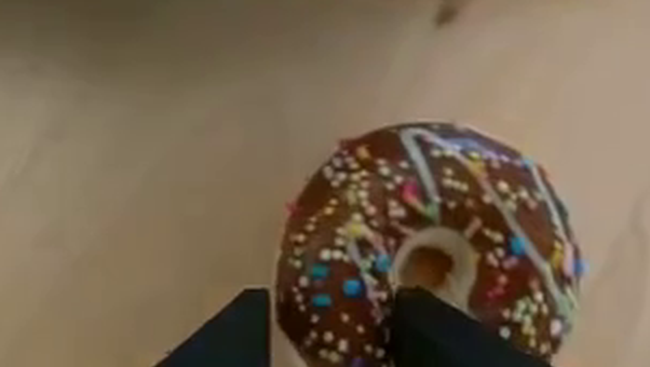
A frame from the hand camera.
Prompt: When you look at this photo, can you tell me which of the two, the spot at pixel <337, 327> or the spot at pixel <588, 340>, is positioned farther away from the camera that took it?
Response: The spot at pixel <588, 340>.

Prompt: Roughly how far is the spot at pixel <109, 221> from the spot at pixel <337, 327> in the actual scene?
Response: 4.2 cm.

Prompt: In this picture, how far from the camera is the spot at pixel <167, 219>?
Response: 11.7 cm.

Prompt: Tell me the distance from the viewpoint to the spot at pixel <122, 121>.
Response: 11.5 cm.

